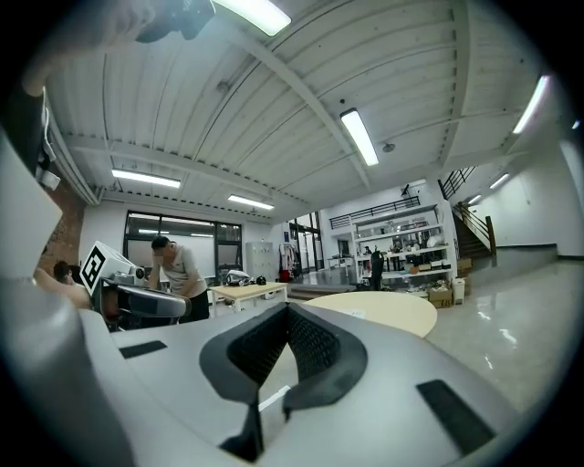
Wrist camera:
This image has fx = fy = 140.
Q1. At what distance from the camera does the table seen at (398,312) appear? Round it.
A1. Estimated at 25 in.

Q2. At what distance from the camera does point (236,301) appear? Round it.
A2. Estimated at 60 in.

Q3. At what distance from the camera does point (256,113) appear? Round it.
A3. Estimated at 51 in.

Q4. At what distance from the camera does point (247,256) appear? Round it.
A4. Estimated at 170 in.

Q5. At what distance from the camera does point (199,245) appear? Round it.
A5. Estimated at 144 in.

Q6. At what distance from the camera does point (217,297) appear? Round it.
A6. Estimated at 130 in.

